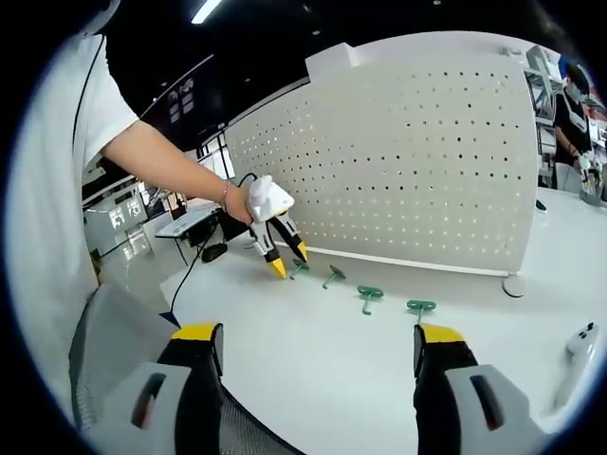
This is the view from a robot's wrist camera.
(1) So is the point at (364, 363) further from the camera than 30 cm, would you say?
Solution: no
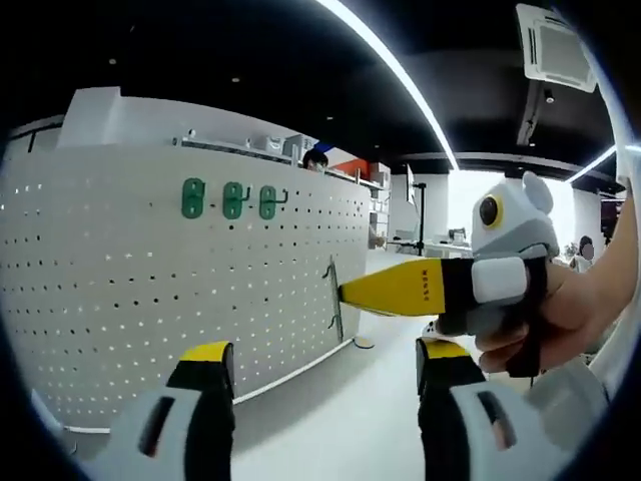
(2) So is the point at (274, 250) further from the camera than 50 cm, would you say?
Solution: no
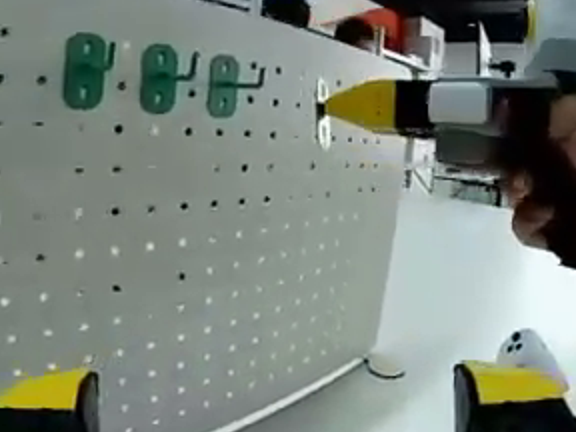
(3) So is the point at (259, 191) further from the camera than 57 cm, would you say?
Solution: no
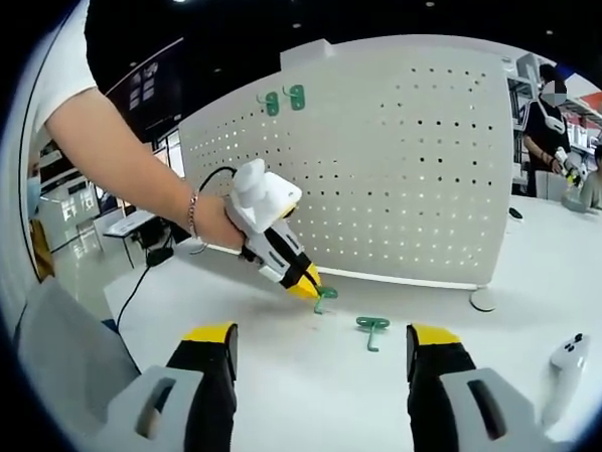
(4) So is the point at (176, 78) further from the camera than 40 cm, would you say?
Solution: yes
